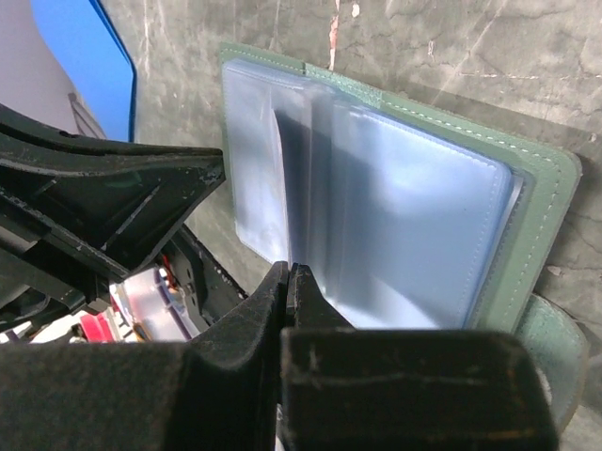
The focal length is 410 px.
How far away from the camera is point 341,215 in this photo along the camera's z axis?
15.7cm

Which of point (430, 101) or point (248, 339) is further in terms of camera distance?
point (430, 101)

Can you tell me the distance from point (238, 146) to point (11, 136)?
99 mm

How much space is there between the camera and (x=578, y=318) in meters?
0.103

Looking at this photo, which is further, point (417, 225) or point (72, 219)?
point (72, 219)

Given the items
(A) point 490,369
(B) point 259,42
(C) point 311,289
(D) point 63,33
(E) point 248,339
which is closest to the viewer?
(A) point 490,369

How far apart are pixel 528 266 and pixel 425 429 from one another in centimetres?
9.2

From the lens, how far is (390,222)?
137 millimetres

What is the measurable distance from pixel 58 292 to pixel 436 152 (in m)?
0.179

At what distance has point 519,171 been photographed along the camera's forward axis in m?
0.099

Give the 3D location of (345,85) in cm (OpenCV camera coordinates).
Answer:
(1.5, -4.8, 14.0)

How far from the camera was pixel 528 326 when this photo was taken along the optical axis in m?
0.115

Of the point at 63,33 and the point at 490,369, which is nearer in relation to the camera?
the point at 490,369

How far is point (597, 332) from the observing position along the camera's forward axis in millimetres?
100

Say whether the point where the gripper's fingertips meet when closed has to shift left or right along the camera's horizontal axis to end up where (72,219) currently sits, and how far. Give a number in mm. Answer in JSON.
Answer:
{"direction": "left", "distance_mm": 105}

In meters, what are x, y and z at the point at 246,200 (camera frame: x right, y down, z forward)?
(-0.027, -0.013, 0.208)

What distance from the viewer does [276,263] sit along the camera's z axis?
0.145 metres

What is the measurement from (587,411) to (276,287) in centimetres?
9.2

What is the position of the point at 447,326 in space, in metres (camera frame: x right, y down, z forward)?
(0.048, 0.033, 0.132)

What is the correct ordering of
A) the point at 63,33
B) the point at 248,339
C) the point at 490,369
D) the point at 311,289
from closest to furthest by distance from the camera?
the point at 490,369
the point at 248,339
the point at 311,289
the point at 63,33

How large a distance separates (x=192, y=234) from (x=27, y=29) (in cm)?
37.9

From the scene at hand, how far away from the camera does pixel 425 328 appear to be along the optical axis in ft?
0.460

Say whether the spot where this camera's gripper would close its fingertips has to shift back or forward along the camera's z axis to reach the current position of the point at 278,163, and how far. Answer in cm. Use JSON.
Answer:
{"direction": "forward", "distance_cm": 2.1}

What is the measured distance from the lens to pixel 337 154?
146 millimetres

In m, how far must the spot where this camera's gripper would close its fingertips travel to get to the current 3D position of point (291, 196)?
0.038

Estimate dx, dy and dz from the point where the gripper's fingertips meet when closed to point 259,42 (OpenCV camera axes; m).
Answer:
(-0.015, -0.096, 0.025)

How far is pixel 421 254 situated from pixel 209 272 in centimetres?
23.9
